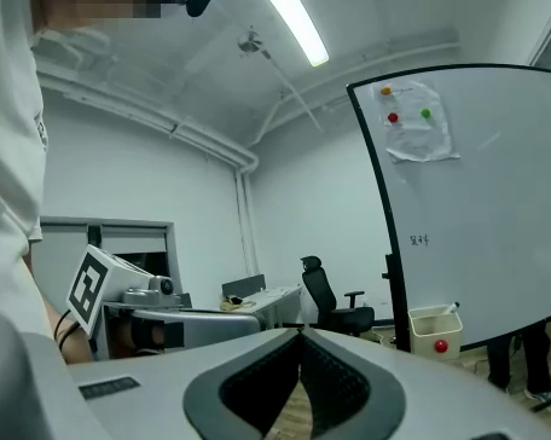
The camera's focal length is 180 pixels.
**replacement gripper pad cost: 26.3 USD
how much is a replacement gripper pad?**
A replacement gripper pad costs 26.3 USD.

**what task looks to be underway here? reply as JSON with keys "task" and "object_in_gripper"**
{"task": "unclear, gripper is just held up in a room with no visible manipulation", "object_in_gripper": null}

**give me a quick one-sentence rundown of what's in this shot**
A wide-angle view of a white-walled room with gripper jaws in the foreground, a person at the left edge, and office furniture and exposed ceiling pipes behind.

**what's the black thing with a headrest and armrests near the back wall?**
an office chair

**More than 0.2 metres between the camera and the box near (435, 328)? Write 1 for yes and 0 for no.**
1

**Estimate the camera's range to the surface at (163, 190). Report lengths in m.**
2.03 metres

